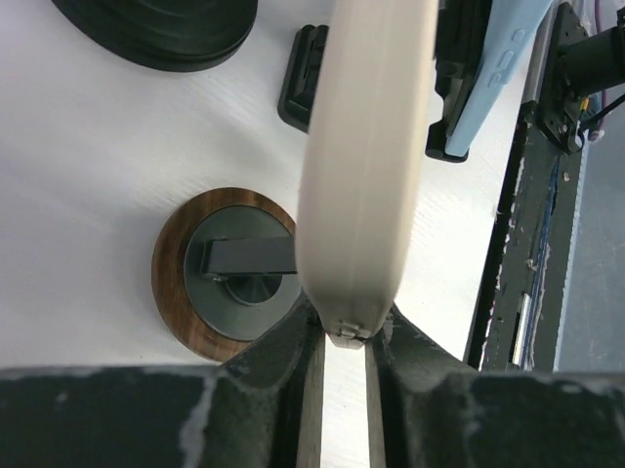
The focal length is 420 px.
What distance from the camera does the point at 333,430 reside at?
0.854 feet

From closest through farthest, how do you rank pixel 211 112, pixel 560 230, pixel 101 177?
pixel 101 177, pixel 211 112, pixel 560 230

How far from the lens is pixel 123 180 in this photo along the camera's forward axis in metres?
0.213

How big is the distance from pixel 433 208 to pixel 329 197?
28.1 centimetres

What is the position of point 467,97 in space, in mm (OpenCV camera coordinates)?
(76, -67, 201)

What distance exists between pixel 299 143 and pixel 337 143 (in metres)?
0.206

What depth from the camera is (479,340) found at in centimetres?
35.3

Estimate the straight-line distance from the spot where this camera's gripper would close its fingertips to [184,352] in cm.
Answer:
11.1

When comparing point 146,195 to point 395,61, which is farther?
point 146,195

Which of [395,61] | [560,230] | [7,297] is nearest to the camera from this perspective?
[395,61]

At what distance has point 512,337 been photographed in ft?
1.227

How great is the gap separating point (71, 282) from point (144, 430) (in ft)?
0.619

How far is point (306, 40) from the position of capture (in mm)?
269

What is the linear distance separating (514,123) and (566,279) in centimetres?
18.0

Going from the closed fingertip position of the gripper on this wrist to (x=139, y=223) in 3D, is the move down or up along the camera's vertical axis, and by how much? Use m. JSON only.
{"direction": "up", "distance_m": 0.024}

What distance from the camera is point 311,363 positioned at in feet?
0.276

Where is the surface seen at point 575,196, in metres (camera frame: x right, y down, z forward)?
(0.310, -0.044, 0.468)

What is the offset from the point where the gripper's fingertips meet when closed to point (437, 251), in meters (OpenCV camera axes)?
(0.088, -0.005, 0.182)

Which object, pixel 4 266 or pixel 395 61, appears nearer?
pixel 395 61

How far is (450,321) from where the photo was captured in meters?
0.331

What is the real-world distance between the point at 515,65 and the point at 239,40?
0.508ft

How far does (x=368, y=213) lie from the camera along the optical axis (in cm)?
6.9

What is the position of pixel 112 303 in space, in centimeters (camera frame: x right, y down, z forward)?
(-9.2, 3.2, 20.4)

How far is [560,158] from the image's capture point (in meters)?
0.456

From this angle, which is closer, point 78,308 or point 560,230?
point 78,308

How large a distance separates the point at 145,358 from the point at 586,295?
46.8cm

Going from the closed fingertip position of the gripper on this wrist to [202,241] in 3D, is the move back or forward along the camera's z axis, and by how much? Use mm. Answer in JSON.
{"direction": "forward", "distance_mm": 67}
